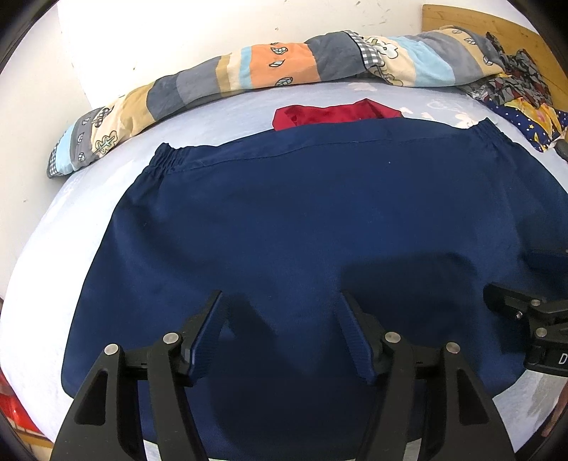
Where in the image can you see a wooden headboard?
(497,25)

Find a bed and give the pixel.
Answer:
[42,269]

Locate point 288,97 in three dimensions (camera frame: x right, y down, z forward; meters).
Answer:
(0.015, -0.312, 0.412)

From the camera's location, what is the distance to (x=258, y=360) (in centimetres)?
10.4

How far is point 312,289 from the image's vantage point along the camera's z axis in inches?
4.85

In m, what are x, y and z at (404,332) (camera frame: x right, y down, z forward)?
(0.067, 0.051, 0.098)

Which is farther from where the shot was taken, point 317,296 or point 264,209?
point 264,209

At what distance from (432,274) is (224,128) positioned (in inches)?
15.02

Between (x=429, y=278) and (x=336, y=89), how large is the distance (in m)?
0.484

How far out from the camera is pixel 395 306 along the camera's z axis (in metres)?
0.107

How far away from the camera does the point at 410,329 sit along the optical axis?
0.098m

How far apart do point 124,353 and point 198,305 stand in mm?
67

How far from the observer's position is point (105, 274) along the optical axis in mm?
148

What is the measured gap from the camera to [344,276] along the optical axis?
0.408 feet

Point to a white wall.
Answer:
(177, 32)

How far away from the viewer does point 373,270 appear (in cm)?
12.3

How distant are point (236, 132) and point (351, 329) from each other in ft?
1.120

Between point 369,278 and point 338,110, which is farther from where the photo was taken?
point 338,110

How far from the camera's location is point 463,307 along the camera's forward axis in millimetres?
94

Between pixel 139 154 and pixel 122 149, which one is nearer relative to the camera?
pixel 139 154
